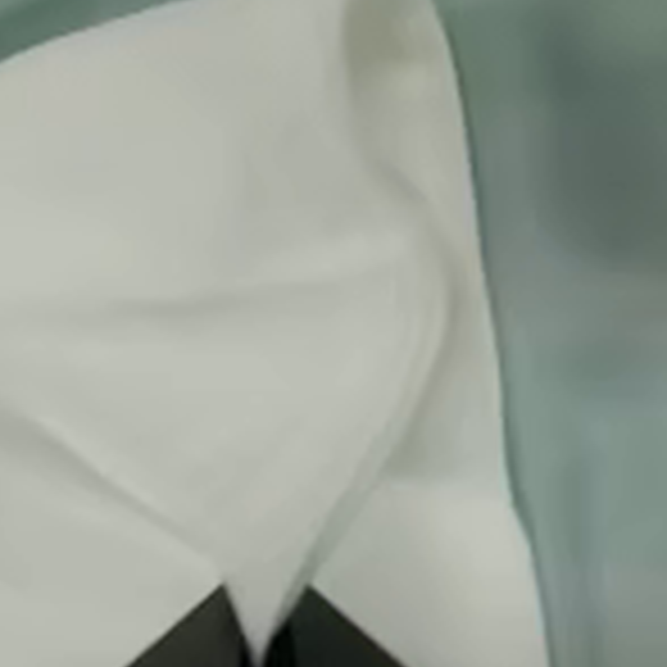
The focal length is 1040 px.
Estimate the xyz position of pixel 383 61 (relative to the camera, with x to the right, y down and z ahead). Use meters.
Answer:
(0.009, -0.048, 0.190)

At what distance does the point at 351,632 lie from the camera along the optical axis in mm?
162

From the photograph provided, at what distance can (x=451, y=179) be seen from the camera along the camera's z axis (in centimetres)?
19.0

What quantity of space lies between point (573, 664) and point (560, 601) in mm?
14

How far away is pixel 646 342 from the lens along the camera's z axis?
18.0 centimetres

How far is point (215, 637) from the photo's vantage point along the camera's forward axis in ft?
0.52

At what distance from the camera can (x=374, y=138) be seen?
0.20 meters

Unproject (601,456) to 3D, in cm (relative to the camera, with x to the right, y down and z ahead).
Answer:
(4.8, 2.2, 19.2)

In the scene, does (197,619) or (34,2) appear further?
(34,2)

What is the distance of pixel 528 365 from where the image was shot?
193 millimetres

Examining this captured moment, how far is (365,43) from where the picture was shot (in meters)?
0.19

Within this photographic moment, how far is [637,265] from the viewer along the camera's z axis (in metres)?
0.18

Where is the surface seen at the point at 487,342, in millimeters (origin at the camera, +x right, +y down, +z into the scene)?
(29, 2, 196)

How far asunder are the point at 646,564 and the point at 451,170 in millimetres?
80

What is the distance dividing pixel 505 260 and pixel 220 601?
7.8 cm

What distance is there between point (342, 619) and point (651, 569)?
62 millimetres

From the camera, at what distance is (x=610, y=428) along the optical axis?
189 mm

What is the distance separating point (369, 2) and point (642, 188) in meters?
0.06
